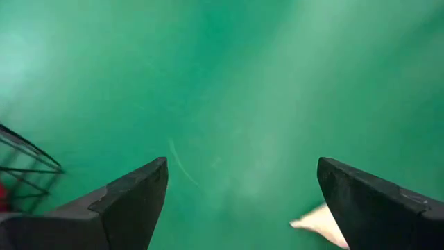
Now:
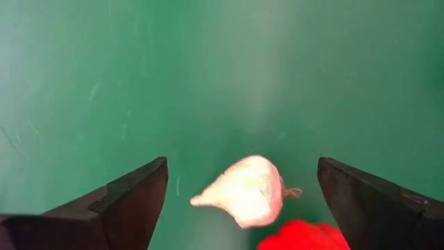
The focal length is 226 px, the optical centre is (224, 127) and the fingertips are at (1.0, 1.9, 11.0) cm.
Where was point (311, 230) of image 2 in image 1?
out of view
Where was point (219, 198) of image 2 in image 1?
[320, 223]
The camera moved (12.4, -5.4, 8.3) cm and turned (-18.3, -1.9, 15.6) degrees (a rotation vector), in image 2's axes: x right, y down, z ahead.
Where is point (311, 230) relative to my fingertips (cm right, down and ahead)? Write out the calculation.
Match in image 1: out of view, so can't triangulate
Estimated depth ≈ 14.2 cm
Right of the camera = (x − centre x) × depth ÷ focal length = (311 − 224) × 14.2 ÷ 226 = 5.5 cm
Down from the camera = (y − centre y) × depth ÷ focal length = (230 − 127) × 14.2 ÷ 226 = 6.5 cm
Offset = (right, down, depth) − fingertips = (5.5, 6.5, 14.2) − (1.0, 1.9, 11.0) = (4.5, 4.6, 3.2) cm
If I closed now, would that point be between the fingertips? no
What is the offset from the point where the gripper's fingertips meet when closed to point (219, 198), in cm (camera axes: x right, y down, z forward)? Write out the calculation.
Match in image 1: (320, 223)
Lens distortion: small
With the camera's turn undone = (320, 223) rotated by (18.3, 1.9, -15.6) degrees = (335, 119)
Shift in x = 335 − 219 = 116 px
Pixels from centre = 335 − 224 = 111 px
Depth = (focal length × move right − pixels from centre × move ahead) ÷ shift = (226 × 12.4 − 111 × 8.3) ÷ 116 = (2802.4 − 921.3) ÷ 116 = 1881.1 ÷ 116 = 16.2 cm
Right of the camera = (x − centre x) × depth ÷ focal length = (219 − 224) × 16.2 ÷ 226 = -0.4 cm
Down from the camera = (y − centre y) × depth ÷ focal length = (198 − 127) × 16.2 ÷ 226 = 5.1 cm
Offset = (right, down, depth) − fingertips = (-0.4, 5.1, 16.2) − (1.0, 1.9, 11.0) = (-1.4, 3.2, 5.2) cm
If I closed now, would that point be between the fingertips? no
